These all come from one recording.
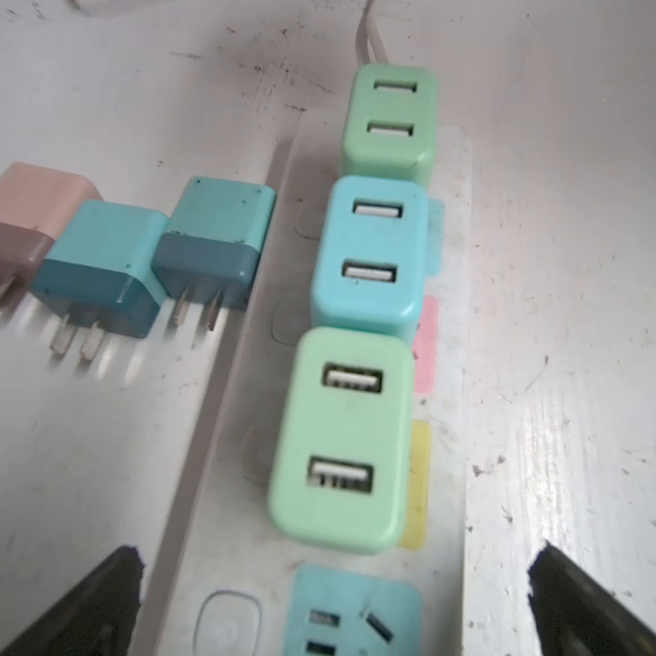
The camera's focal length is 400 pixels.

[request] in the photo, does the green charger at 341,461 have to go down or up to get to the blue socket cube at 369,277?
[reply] Up
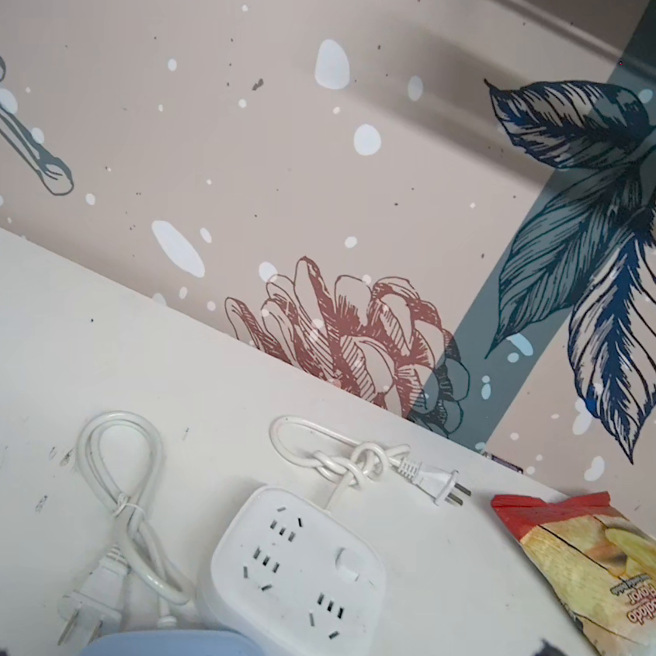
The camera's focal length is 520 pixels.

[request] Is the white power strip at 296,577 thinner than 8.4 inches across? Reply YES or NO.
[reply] YES
